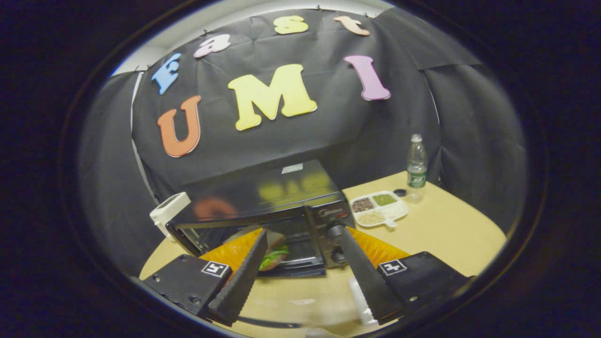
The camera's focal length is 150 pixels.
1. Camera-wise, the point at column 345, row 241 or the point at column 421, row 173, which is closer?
point at column 345, row 241
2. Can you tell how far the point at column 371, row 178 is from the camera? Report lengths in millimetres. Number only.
635
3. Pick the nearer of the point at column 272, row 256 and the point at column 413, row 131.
point at column 272, row 256
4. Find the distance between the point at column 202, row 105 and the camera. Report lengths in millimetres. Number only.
518
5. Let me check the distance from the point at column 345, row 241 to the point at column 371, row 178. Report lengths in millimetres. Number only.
583
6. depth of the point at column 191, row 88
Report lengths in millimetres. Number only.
477
